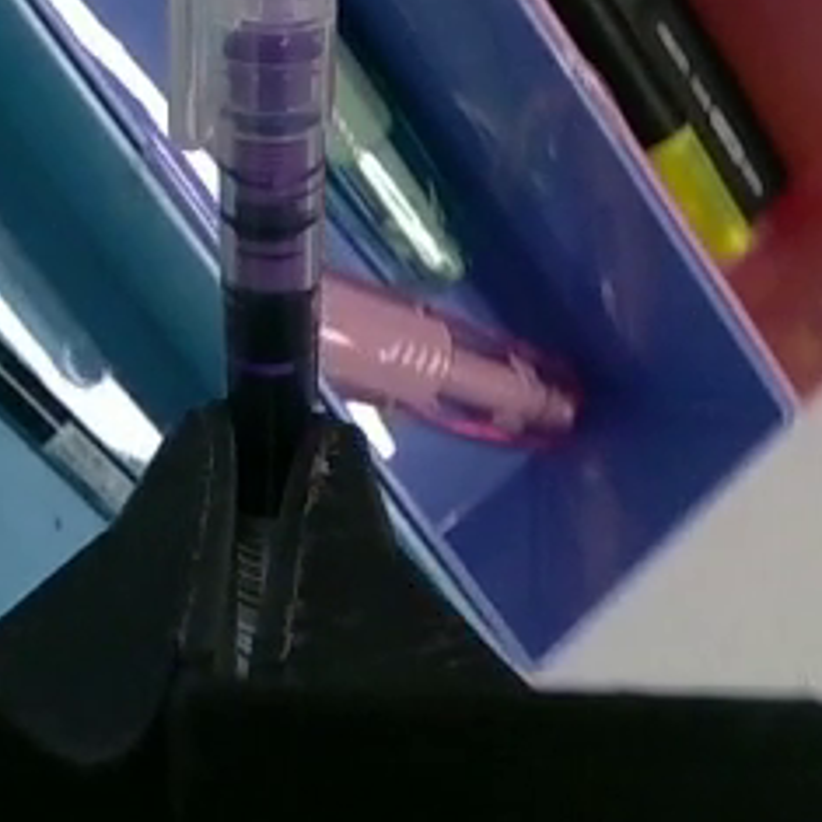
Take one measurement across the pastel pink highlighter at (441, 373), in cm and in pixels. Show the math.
Physical span ≈ 2.3 cm
Endpoints: (424, 420), (461, 322)
Span in the image = sqrt((461 - 424)^2 + (420 - 322)^2) = 105 px
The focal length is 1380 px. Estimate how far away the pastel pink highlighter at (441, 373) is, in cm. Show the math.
Depth = focal length * physical span / span in the image = 1380 * 2.3 / 105 = 30.2 cm
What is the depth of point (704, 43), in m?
0.324
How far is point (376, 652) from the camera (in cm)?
8.4
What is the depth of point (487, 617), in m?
0.232
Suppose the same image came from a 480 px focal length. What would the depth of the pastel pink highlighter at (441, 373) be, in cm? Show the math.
Depth = focal length * physical span / span in the image = 480 * 2.3 / 105 = 10.5 cm
